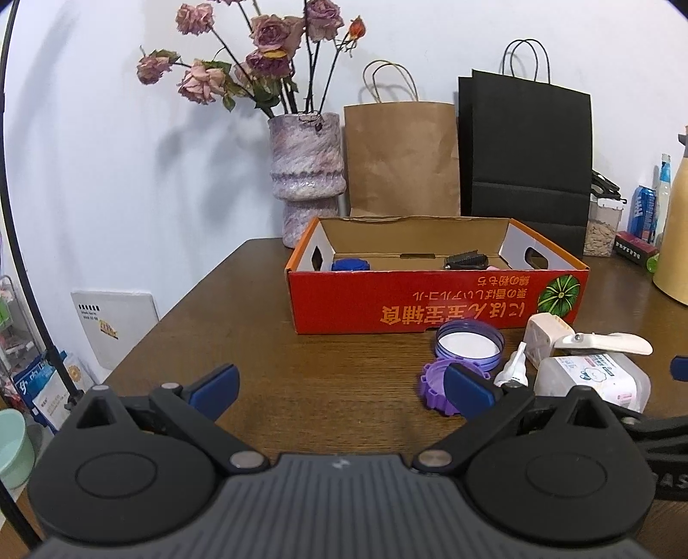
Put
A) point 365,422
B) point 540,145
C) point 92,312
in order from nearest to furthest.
1. point 365,422
2. point 540,145
3. point 92,312

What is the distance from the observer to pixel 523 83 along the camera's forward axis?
403 millimetres

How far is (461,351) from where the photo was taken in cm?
27.9

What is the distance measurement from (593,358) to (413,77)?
0.563 meters

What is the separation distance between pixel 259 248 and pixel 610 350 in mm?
562

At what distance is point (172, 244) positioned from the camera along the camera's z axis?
71.6 centimetres

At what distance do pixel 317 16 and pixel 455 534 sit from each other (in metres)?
0.500

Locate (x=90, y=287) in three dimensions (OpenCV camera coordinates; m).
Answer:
(-0.824, 0.001, 0.811)

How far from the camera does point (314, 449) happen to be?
196 mm

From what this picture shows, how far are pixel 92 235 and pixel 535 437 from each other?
3.453 feet

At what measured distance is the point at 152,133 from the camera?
59.8 centimetres

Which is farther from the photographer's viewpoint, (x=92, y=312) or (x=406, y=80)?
(x=92, y=312)

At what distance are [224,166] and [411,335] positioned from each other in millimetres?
546

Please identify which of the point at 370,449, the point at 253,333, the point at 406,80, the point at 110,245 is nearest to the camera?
the point at 370,449

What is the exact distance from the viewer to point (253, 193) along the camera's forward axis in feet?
2.118

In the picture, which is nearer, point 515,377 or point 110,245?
point 515,377

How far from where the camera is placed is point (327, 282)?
0.292 meters

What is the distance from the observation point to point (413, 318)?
30.7cm

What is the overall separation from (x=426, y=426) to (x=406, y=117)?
0.495 metres

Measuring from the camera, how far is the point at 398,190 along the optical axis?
0.545 metres

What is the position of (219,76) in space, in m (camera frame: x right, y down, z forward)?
(-0.181, -0.309, 0.372)

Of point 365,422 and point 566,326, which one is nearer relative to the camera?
point 365,422

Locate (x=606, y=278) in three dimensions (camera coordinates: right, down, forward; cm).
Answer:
(45.7, -1.4, 41.7)
